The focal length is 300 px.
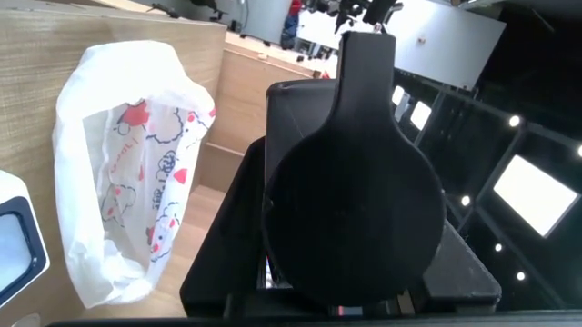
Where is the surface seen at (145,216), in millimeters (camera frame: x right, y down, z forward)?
(-228, 85, 465)

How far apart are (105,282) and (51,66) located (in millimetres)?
254

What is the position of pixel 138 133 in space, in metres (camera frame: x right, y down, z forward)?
(-0.235, -0.045, 0.459)

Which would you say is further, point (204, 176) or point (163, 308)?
point (204, 176)

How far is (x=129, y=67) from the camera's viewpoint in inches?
13.43

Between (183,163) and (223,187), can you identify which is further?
(223,187)

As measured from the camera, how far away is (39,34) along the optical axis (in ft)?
0.928

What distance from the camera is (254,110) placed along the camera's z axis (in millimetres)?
844

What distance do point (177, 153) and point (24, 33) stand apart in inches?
8.82

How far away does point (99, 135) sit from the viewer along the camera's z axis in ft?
1.329

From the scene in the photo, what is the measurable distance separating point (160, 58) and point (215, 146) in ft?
1.629

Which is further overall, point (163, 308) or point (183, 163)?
point (163, 308)

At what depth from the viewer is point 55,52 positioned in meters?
0.305

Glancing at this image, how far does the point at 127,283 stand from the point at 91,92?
0.288 meters

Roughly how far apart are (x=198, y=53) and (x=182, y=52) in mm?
76

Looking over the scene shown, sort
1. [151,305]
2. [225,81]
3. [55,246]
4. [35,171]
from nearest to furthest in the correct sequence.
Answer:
[35,171]
[55,246]
[151,305]
[225,81]

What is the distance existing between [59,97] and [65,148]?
0.062m

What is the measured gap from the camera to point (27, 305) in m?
0.381

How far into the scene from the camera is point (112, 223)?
478 millimetres

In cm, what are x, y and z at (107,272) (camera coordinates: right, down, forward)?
(-22.4, 13.6, 36.2)

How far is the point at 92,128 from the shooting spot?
38.6 cm

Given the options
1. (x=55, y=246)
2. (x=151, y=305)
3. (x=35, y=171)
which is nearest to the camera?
(x=35, y=171)

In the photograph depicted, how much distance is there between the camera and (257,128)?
85.8 cm
